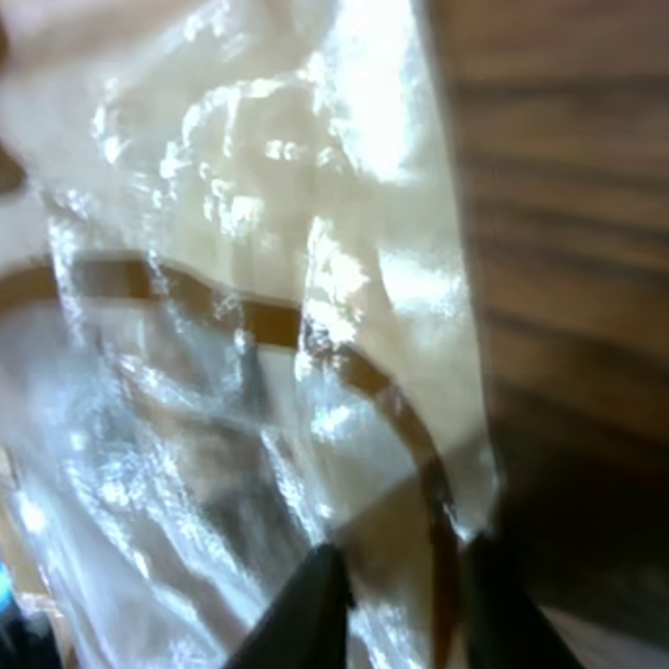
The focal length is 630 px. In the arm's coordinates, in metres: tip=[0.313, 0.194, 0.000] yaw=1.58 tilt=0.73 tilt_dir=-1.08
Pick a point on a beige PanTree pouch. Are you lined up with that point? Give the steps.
Beige PanTree pouch: pixel (181, 317)
Spot straight below the gripper: (422, 579)
Gap right in the picture ≈ -0.054 m
Gap up in the picture ≈ 0.021 m
Picture right, in the arm's axes = (cos(yaw), sin(yaw)) = (cos(1.58), sin(1.58)) = (-0.009, 1.000)
Picture up, in the arm's axes = (-sin(yaw), cos(yaw)) = (-1.000, -0.009)
Move = gap right * picture right + gap up * picture up = -0.054 * (-0.009, 1.000) + 0.021 * (-1.000, -0.009) = (-0.021, -0.054) m
New position = tip + move = (0.313, 0.194) + (-0.021, -0.054) = (0.292, 0.140) m
Length of the move = sqrt((-0.021)^2 + (-0.054)^2) = 0.058 m
Lined up (within 0.02 m)? 0.058 >= 0.02, so no
